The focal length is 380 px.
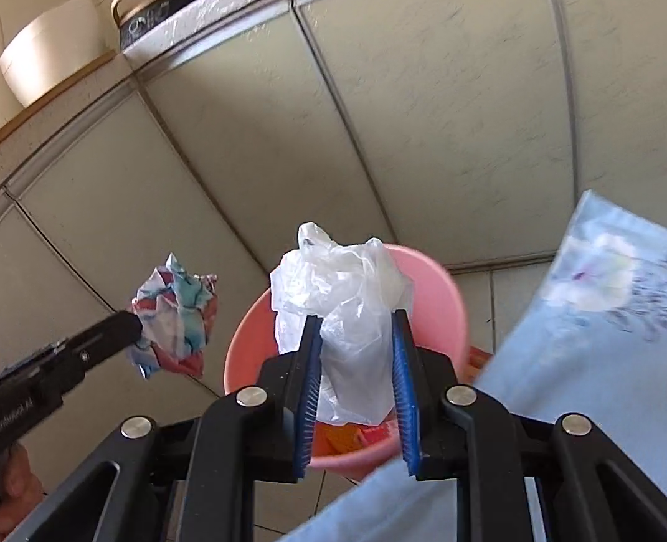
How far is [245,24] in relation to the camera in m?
0.524

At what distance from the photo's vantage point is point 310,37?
20.70 inches

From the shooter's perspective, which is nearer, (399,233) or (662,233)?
(662,233)

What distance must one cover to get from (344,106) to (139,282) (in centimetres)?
49.3

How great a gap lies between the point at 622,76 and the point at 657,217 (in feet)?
1.174

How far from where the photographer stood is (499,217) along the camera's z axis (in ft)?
2.351

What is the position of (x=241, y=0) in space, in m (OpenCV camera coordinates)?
(-0.153, -0.416, 0.480)

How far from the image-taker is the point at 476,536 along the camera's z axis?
0.043m

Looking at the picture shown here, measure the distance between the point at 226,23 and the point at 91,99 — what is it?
11.02 inches

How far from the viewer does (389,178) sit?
0.708 metres

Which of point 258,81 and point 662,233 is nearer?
point 662,233

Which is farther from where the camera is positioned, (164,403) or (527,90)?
(164,403)

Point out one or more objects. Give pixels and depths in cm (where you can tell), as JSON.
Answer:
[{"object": "crumpled clear plastic bag", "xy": [338, 307]}, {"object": "light blue cloth", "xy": [665, 344], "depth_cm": 18.7}]

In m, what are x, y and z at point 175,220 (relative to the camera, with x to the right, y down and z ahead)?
(-0.333, -0.099, 0.753)

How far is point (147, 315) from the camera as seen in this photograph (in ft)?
0.647

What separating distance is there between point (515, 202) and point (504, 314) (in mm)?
250

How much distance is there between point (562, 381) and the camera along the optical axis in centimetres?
21.8

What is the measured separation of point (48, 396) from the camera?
5.02 inches
